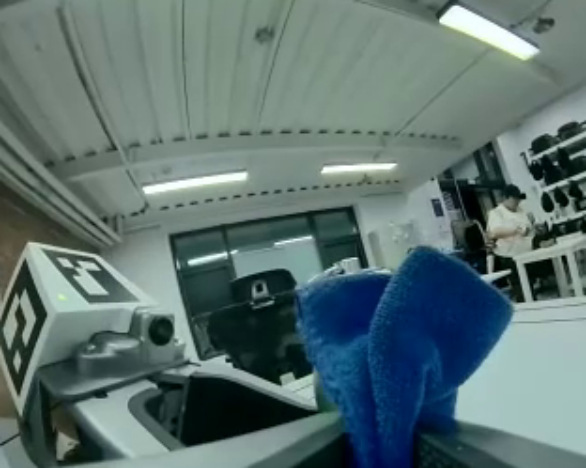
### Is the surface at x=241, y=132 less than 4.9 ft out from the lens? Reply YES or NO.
NO

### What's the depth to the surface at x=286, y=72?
8.2 ft

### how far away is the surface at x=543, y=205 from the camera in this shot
7.9 ft

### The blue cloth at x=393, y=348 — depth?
0.3 ft

